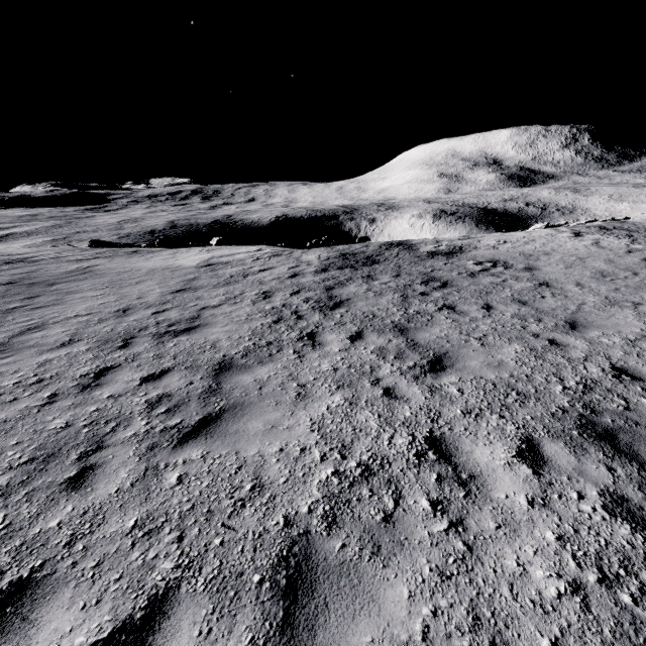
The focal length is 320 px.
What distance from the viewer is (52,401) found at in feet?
16.5

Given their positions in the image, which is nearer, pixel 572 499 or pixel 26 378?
pixel 572 499

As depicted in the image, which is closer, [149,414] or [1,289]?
[149,414]

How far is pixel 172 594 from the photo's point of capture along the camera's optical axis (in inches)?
97.3

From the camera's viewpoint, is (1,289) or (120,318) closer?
(120,318)

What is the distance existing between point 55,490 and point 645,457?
259 inches

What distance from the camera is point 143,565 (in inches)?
105

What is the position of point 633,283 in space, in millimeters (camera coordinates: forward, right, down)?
(10344, 9940, -1277)

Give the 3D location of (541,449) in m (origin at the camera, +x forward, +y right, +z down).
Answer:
(3.84, 2.60, 1.51)

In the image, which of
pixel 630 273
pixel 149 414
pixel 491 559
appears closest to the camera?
pixel 491 559

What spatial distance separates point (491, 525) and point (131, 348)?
23.1 ft

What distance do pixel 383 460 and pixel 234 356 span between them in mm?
3851

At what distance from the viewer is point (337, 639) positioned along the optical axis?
2.20 m

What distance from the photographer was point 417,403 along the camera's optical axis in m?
4.88

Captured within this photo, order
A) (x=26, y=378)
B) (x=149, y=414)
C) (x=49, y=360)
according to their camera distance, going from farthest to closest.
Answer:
(x=49, y=360)
(x=26, y=378)
(x=149, y=414)

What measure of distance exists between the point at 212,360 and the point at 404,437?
3.99 metres

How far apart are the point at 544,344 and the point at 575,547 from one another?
484 centimetres

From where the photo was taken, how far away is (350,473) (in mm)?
3617

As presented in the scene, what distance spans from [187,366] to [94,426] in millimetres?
1872

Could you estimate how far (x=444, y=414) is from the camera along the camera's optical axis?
4586 mm

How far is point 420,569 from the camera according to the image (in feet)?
8.61

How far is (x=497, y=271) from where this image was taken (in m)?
12.5

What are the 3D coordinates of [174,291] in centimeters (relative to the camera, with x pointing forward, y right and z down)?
(1141, -526, -112)
